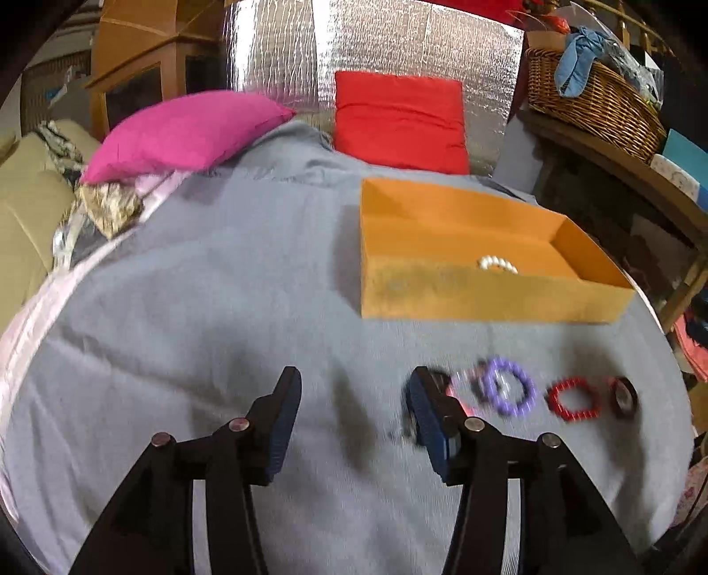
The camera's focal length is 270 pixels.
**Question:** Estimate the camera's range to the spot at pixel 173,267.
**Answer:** About 27.8 centimetres

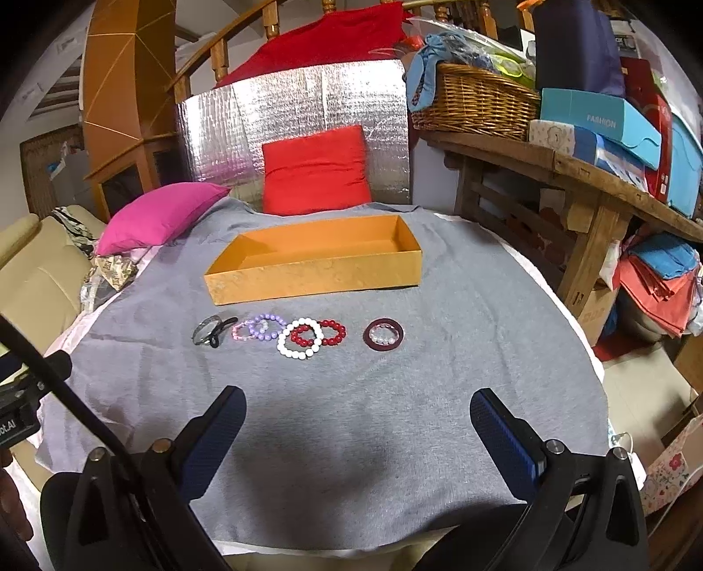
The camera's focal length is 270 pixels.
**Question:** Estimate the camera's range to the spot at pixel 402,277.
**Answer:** About 42.2 centimetres

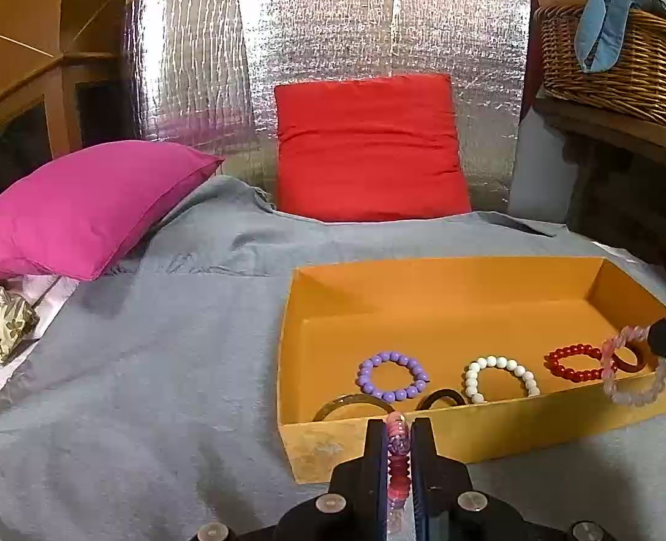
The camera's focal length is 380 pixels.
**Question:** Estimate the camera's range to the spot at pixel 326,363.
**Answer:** About 32.9 centimetres

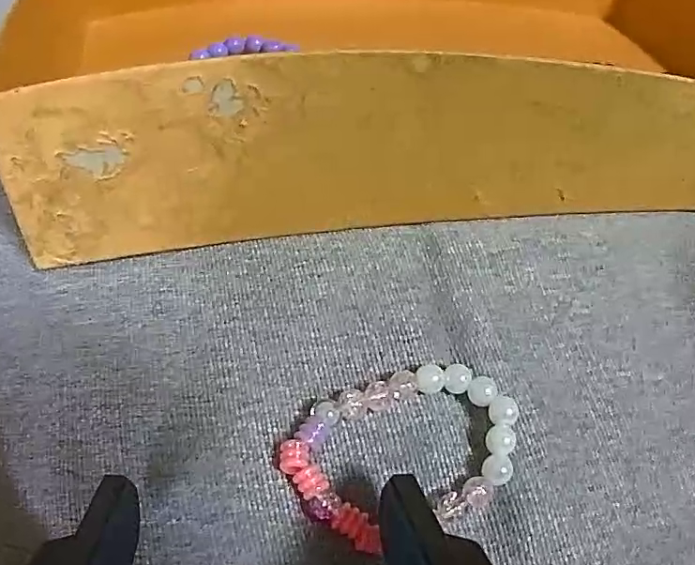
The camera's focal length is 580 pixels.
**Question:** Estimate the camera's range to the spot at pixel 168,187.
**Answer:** About 14.7 centimetres

